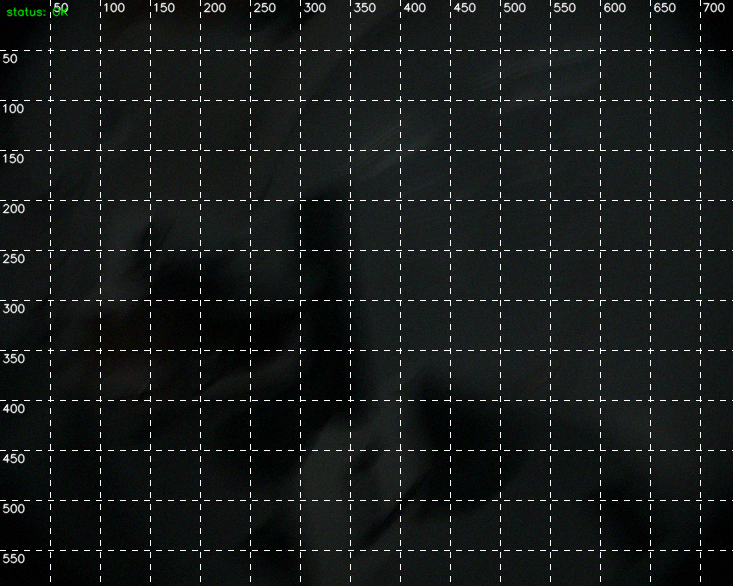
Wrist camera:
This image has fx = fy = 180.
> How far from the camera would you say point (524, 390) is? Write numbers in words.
twelve inches
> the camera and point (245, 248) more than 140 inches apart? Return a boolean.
false
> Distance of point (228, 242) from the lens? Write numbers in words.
ninety-five inches
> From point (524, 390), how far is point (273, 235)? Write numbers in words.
seventy-nine inches
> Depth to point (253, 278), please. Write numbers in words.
four inches
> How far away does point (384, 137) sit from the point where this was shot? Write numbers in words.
twenty-three inches
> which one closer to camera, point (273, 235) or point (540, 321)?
point (540, 321)
